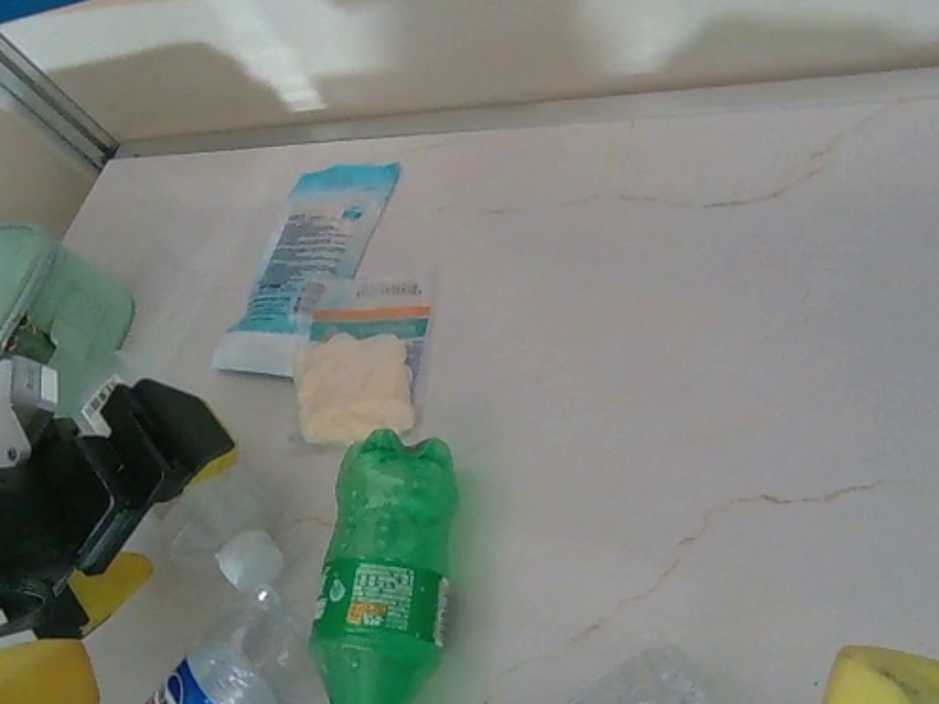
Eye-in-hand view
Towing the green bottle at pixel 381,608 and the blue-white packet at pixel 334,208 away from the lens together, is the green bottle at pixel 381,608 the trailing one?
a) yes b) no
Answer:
a) yes
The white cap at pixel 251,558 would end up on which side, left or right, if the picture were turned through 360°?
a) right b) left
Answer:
b) left
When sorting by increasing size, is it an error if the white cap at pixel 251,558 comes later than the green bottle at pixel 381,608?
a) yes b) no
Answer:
a) yes
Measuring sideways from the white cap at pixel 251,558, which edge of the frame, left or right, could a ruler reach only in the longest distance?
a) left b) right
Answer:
b) right
